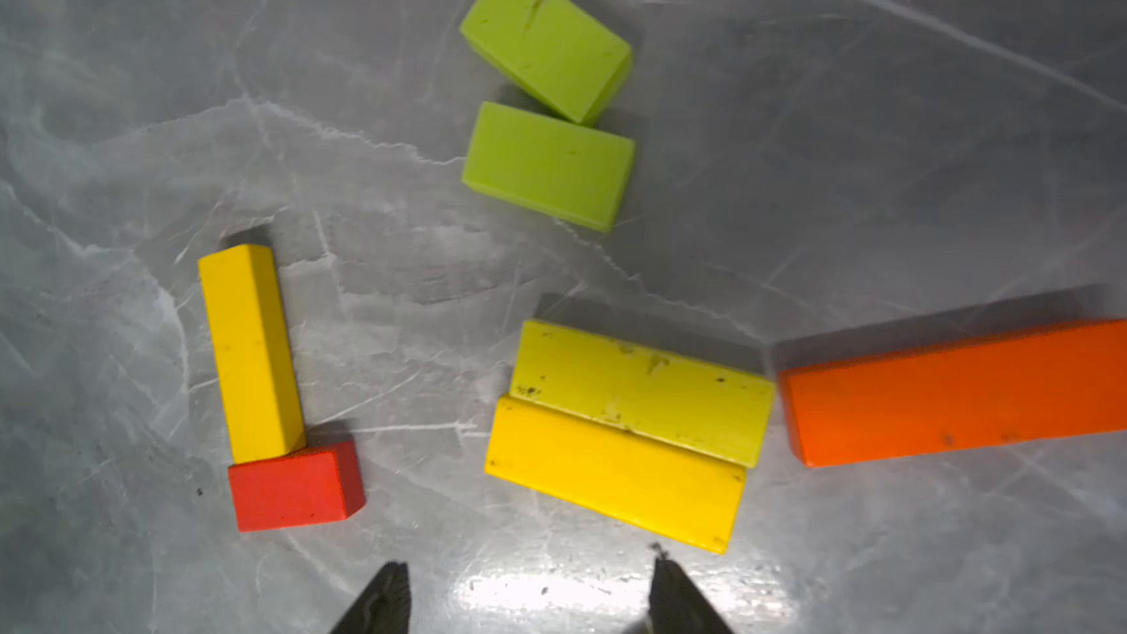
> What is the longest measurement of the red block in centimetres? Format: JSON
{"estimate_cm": 6.3}
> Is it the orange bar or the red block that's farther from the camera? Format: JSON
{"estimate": "red block"}
